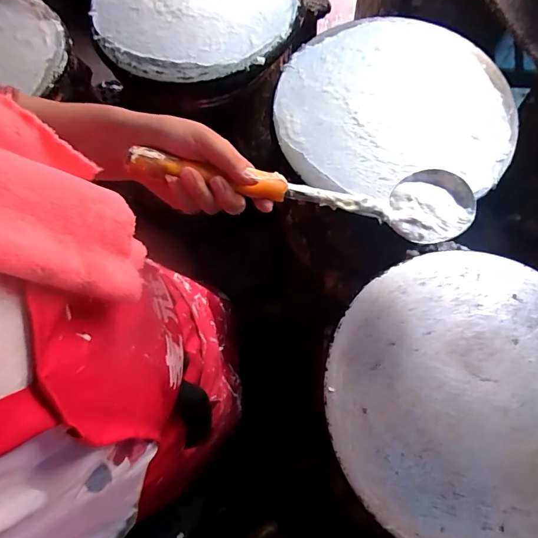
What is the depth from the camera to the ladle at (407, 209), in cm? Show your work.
Edges: (134, 172), (474, 196)
Actual span parallel to the image plane ≈ 34.5 cm
Apparent span = sqrt((474 - 134)^2 + (196 - 172)^2) = 341 px
Focal length ≈ 410 px
Distance = focal length * actual span / apparent span = 410 * 34.5 / 341 = 41.5 cm
